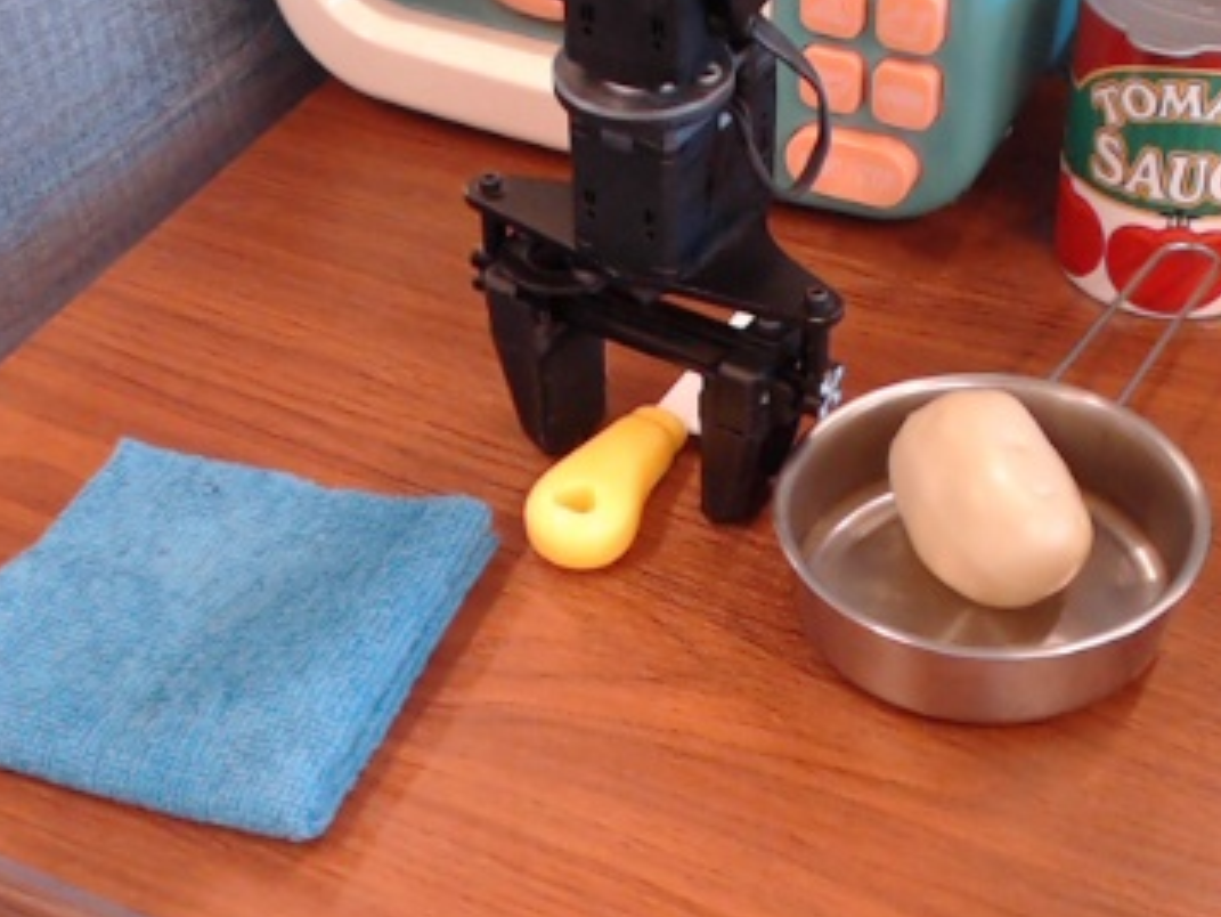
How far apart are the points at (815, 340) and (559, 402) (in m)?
0.085
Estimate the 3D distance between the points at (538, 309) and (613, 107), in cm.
7.3
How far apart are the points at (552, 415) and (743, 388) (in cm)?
7.1
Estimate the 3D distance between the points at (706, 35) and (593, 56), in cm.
2.5
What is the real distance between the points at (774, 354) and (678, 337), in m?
0.027
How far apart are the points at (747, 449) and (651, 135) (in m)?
0.077
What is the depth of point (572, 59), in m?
0.448
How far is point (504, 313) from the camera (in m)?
0.505
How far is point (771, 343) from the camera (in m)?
0.475
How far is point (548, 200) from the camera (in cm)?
49.9
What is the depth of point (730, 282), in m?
0.474
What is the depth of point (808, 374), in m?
0.478
